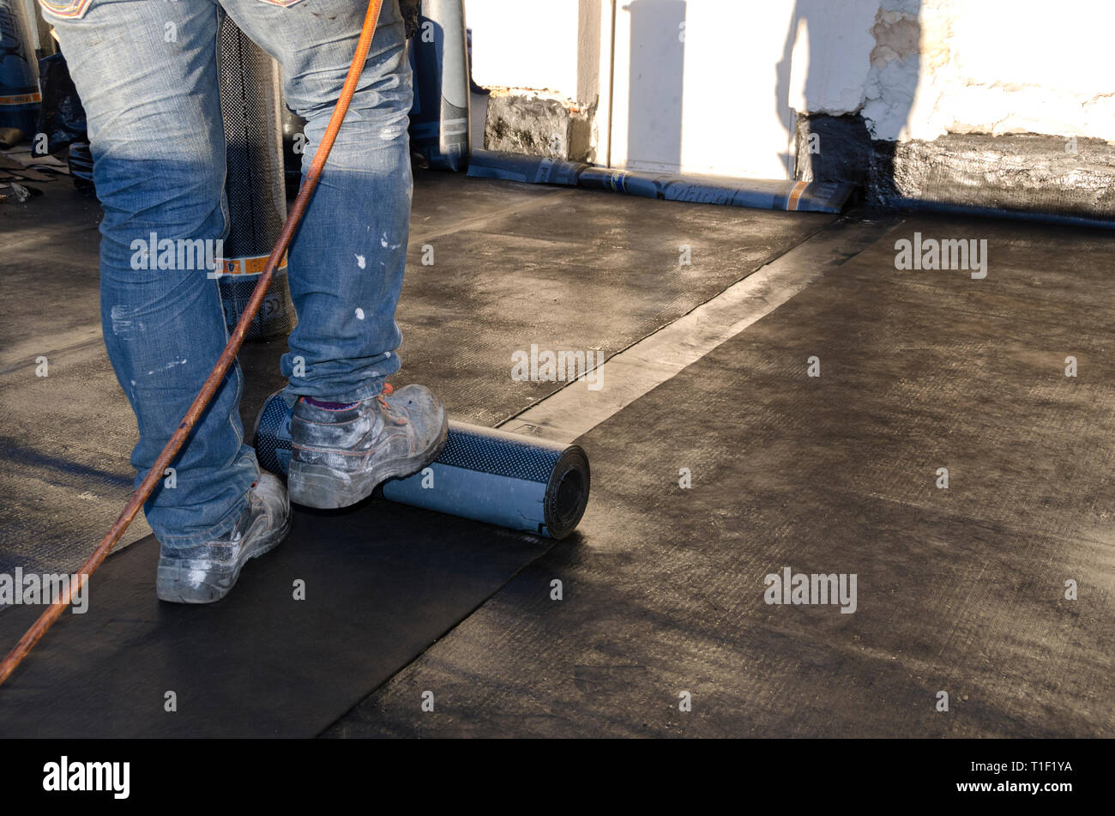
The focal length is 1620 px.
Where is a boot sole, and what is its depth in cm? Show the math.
Position in the image: (352, 484)
Edges: (290, 495), (441, 453)
Apparent size = sqrt((441 - 290)^2 + (495 - 453)^2) = 157 px
Real size ≈ 24.9 cm
Distance from the camera = focal length * real size / apparent size = 1620 * 24.9 / 157 = 256.9 cm
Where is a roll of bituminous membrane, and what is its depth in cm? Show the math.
Position in the image: (471, 475)
Edges: (253, 435), (587, 495)
Apparent size = sqrt((587 - 253)^2 + (495 - 435)^2) = 339 px
Real size ≈ 56.6 cm
Distance from the camera = focal length * real size / apparent size = 1620 * 56.6 / 339 = 270.5 cm
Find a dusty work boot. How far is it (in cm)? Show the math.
Position in the image: (361, 444)
Edges: (288, 476), (444, 412)
Apparent size = sqrt((444 - 288)^2 + (476 - 412)^2) = 169 px
Real size ≈ 26.9 cm
Distance from the camera = focal length * real size / apparent size = 1620 * 26.9 / 169 = 257.9 cm
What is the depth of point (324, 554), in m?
2.650
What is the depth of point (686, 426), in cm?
320.2
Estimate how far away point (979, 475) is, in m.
2.979
